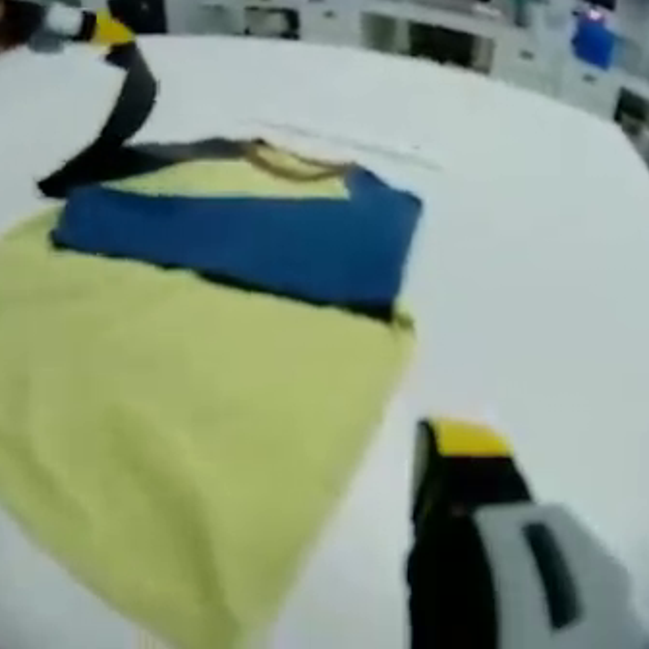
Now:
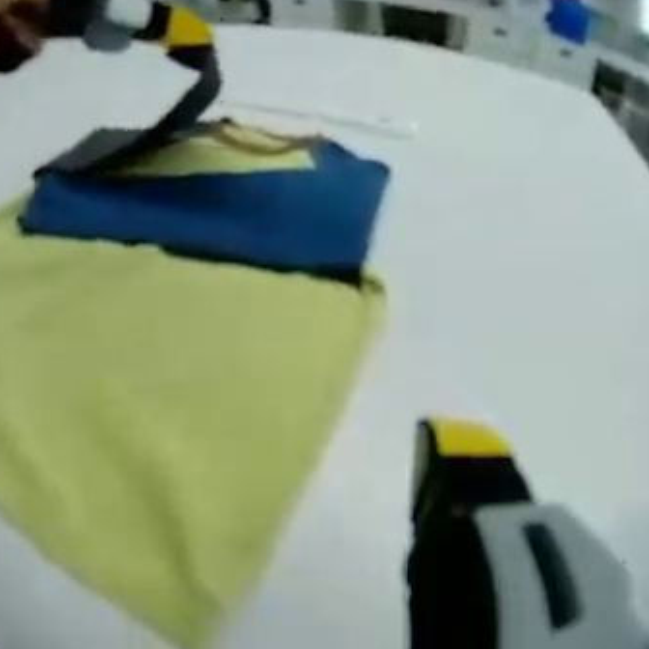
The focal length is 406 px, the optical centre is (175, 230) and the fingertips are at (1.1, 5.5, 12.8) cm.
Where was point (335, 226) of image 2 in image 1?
[368, 260]
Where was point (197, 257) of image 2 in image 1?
[232, 285]
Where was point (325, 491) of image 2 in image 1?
[350, 518]
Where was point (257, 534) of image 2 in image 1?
[283, 556]
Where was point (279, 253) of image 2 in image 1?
[312, 286]
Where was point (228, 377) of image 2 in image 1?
[260, 407]
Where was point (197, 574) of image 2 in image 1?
[222, 594]
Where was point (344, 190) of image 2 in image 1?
[378, 222]
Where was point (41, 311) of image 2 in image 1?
[68, 327]
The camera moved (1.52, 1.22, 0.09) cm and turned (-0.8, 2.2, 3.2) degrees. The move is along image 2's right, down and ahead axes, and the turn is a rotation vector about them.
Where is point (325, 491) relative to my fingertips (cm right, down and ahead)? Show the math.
Same point in image 1: (350, 518)
Lens distortion: too large to triangulate
Depth by eye ≈ 15.2 cm
Right of the camera ≈ 7.0 cm
Down from the camera ≈ 12.3 cm
From the fingertips = (right, down, depth) - fingertips = (7.0, 12.3, 15.2) - (1.1, 5.5, 12.8) = (5.9, 6.8, 2.4) cm
Between the fingers? no
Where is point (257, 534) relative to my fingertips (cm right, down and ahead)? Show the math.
Same point in image 1: (283, 556)
Lens distortion: too large to triangulate
Depth by eye ≈ 14.1 cm
Right of the camera ≈ 3.7 cm
Down from the camera ≈ 13.5 cm
From the fingertips = (right, down, depth) - fingertips = (3.7, 13.5, 14.1) - (1.1, 5.5, 12.8) = (2.6, 8.0, 1.3) cm
Between the fingers? no
